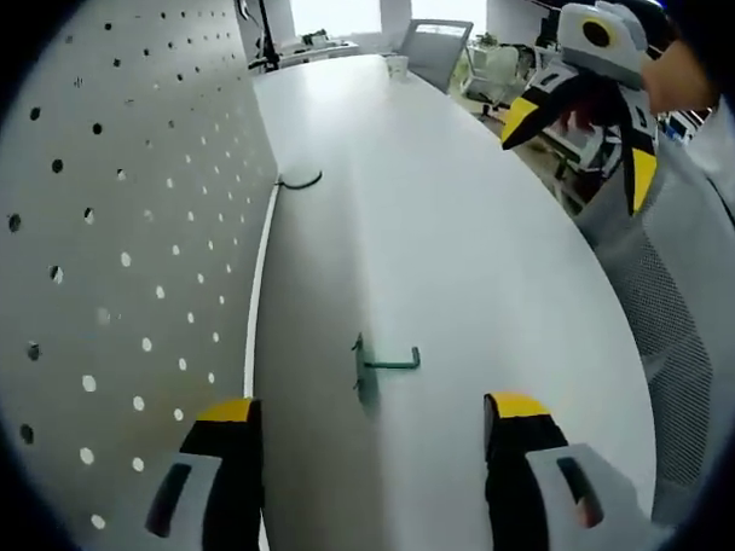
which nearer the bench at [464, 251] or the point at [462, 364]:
point at [462, 364]
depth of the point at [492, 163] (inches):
12.0
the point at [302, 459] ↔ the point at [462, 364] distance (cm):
12.7
